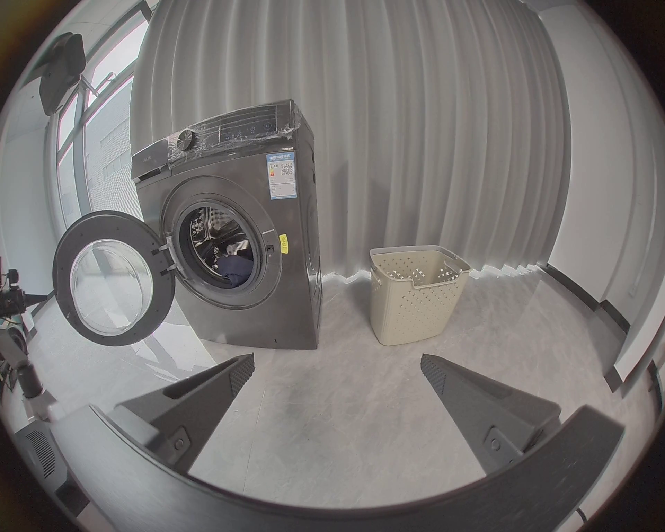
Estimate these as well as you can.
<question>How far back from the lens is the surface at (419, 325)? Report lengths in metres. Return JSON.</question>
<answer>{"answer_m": 0.651}</answer>
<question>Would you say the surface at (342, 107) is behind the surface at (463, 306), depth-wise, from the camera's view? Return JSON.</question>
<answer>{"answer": false}</answer>
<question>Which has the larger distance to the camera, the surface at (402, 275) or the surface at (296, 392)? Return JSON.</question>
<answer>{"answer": "surface at (402, 275)"}</answer>
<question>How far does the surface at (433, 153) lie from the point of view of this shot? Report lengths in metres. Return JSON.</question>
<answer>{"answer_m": 0.794}</answer>
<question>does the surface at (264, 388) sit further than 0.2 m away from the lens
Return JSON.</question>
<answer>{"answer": true}</answer>
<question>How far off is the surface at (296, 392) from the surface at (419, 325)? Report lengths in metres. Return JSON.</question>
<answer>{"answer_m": 0.523}</answer>
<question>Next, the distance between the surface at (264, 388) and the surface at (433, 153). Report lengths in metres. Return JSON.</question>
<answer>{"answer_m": 1.332}</answer>
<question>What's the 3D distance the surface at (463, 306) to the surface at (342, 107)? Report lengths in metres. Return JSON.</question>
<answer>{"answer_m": 1.258}</answer>
